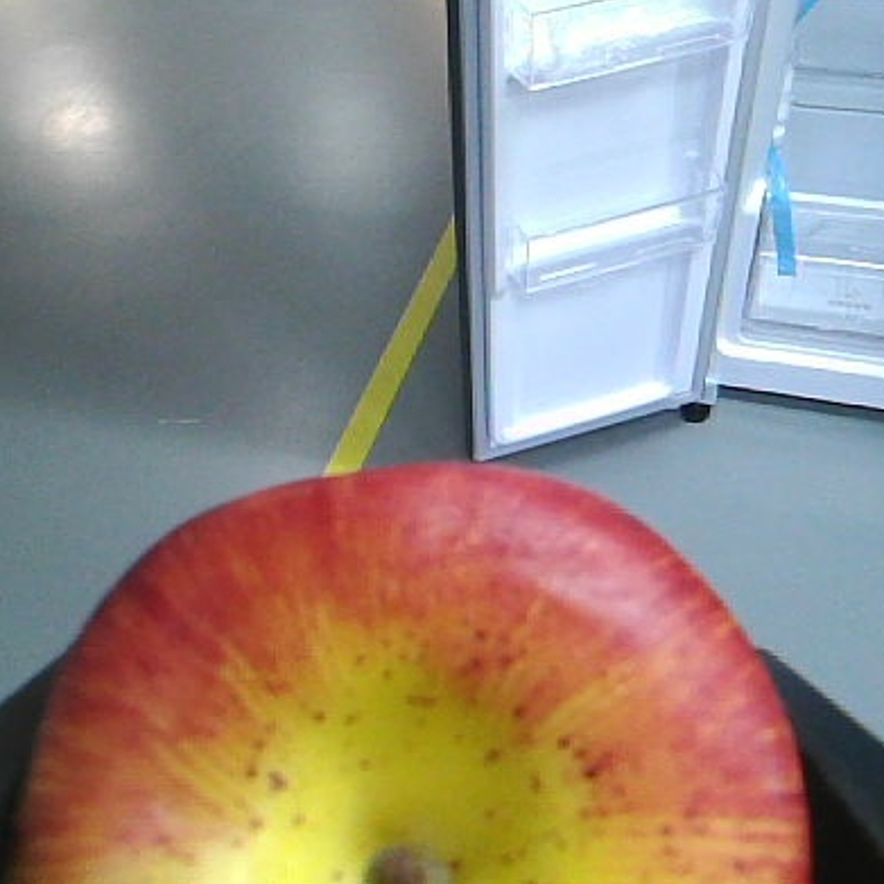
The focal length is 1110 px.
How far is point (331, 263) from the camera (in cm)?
214.2
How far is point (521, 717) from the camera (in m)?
0.09
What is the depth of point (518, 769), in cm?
8.6
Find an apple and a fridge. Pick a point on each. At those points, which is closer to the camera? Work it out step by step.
Apple: at (412, 742), depth ≈ 8.7 cm
Fridge: at (749, 159), depth ≈ 148.1 cm
Compare the depths: 8.7 < 148.1
Answer: apple
